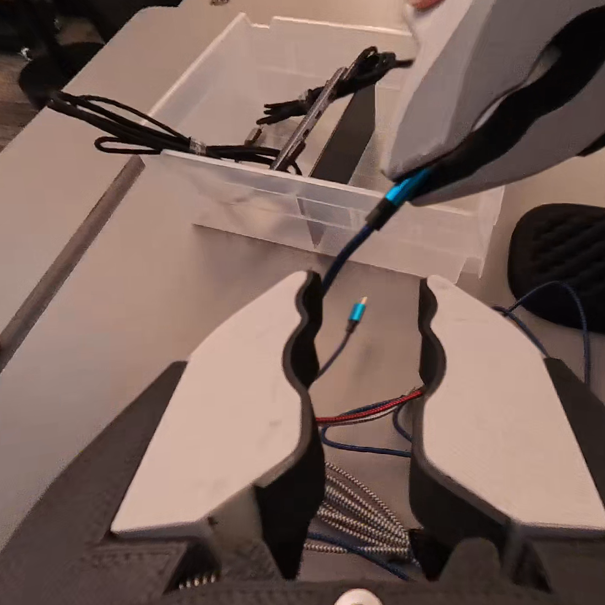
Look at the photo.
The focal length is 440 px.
[request] What is the distance between point (x=378, y=226) and point (x=75, y=338), measured point to point?
A: 7 centimetres B: 12 centimetres C: 35 centimetres D: 20 centimetres
[reply] C
[request] What depth would a depth sensor at the camera report for point (x=267, y=12)?
A: 38 centimetres B: 74 centimetres
[reply] B
[request] What's the distance from my viewpoint to point (x=155, y=502)?
A: 3 centimetres B: 14 centimetres C: 7 centimetres D: 2 centimetres
[reply] C
[request] camera to point (x=75, y=338) distance pls
A: 62 centimetres B: 41 centimetres C: 27 centimetres
[reply] B
[request] How far back from the lens is point (x=307, y=130)?
A: 41 centimetres B: 75 centimetres
[reply] A
[request] Camera distance of point (x=378, y=226)?
A: 5 centimetres B: 14 centimetres C: 7 centimetres D: 10 centimetres
[reply] B
